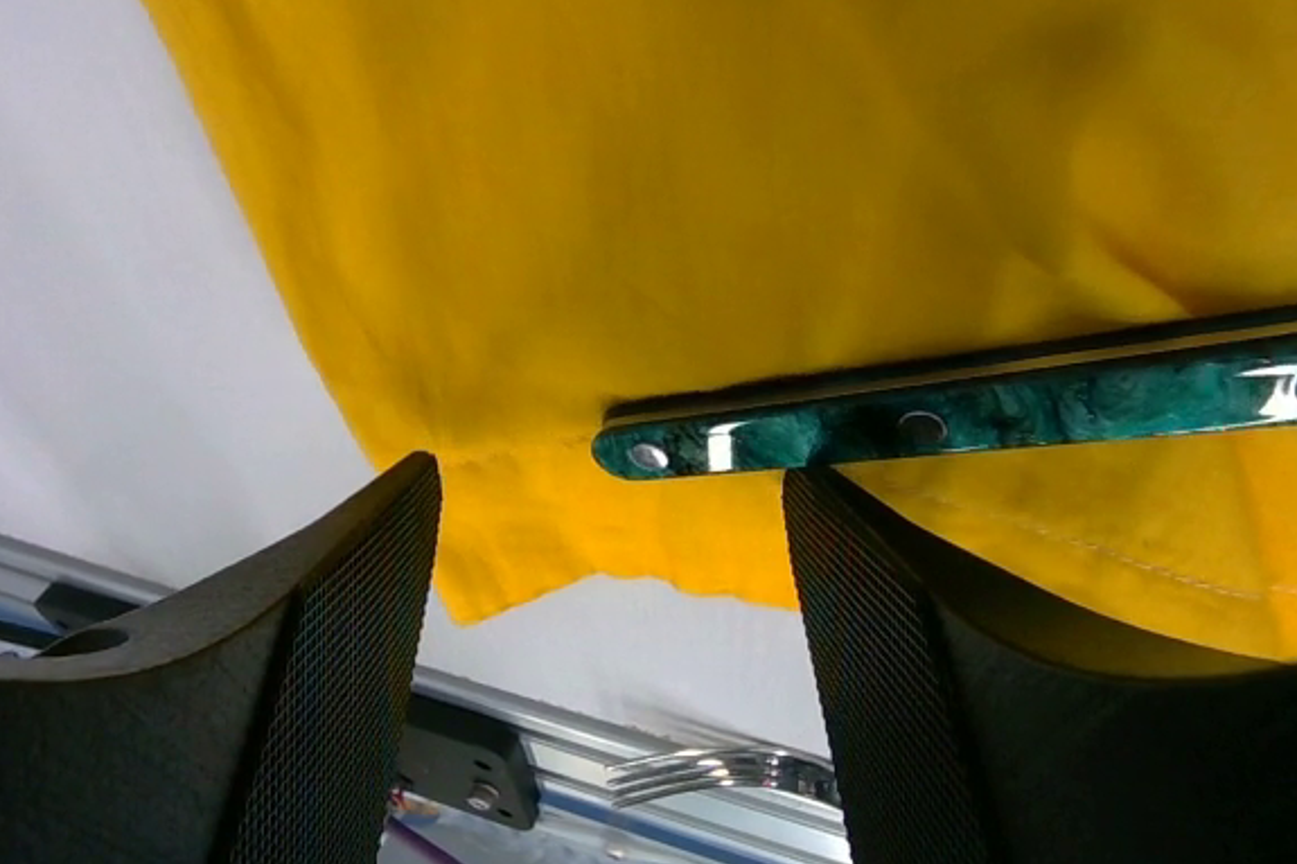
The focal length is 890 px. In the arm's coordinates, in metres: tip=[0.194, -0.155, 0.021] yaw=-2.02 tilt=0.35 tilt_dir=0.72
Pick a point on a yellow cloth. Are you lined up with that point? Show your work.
Yellow cloth: pixel (589, 118)
Going straight down, the gripper lands at: (611, 475)
Offset right in the picture ≈ -0.003 m
Offset up in the picture ≈ 0.062 m
Picture right, in the arm's axes = (cos(yaw), sin(yaw)) = (cos(-2.02), sin(-2.02)) = (-0.434, -0.901)
Picture up, in the arm's axes = (-sin(yaw), cos(yaw)) = (0.901, -0.434)
Move = offset right × picture right + offset up × picture up = -0.003 × (-0.434, -0.901) + 0.062 × (0.901, -0.434) = (0.057, -0.024) m
New position = tip + move = (0.194, -0.155) + (0.057, -0.024) = (0.251, -0.179) m
Distance to move = √(0.057² + (-0.024)²) = 0.062 m
Lined up (within 0.02 m)? 0.062 ≥ 0.02, so no
